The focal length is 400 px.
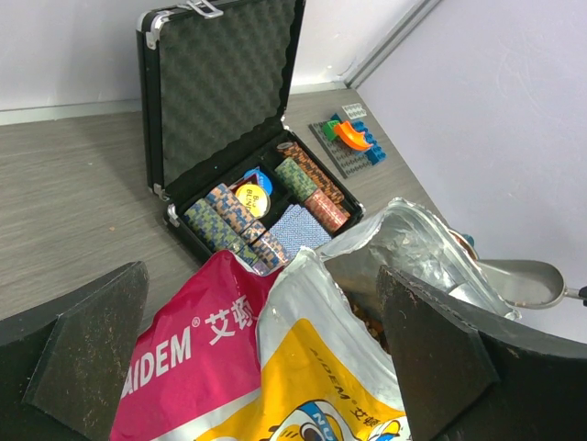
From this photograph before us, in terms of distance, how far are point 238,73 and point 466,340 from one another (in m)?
0.492

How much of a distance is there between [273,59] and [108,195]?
1.007 ft

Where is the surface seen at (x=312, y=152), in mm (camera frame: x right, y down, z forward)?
(31, -118, 689)

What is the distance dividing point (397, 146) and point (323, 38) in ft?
1.118

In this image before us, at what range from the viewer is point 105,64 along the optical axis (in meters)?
0.492

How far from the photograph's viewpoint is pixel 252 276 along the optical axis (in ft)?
0.874

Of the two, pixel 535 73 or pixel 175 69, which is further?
pixel 535 73

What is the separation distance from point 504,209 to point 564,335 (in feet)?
0.969

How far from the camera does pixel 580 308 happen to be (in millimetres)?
836

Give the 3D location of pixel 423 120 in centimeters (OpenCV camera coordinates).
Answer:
(29.4, -22.7, 92.2)

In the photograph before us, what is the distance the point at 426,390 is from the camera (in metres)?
0.107

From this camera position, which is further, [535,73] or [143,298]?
[535,73]

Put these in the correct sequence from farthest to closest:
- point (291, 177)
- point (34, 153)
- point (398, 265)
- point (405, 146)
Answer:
1. point (405, 146)
2. point (291, 177)
3. point (34, 153)
4. point (398, 265)

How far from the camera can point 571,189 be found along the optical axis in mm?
782

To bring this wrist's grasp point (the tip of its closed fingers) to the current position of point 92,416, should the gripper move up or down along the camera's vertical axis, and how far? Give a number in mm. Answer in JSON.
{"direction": "down", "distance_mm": 32}

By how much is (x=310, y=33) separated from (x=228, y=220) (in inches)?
15.88

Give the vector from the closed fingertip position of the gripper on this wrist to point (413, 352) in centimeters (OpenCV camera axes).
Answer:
(4.7, 1.9, -3.4)

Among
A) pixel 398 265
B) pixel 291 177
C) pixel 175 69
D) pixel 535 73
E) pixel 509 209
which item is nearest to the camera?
pixel 398 265

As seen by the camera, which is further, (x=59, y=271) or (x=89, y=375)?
(x=59, y=271)

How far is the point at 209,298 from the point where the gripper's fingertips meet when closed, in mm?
151

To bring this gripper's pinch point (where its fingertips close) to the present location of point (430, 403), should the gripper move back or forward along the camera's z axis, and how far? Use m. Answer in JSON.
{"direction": "back", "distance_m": 0.046}

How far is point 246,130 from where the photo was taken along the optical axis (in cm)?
60.2

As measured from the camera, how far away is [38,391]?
7.5cm

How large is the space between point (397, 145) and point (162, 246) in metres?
0.676

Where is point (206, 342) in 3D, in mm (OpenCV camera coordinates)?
(-61, 85, 275)

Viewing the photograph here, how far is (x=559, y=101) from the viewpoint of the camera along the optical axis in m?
0.758

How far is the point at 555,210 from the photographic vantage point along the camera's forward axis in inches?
31.81
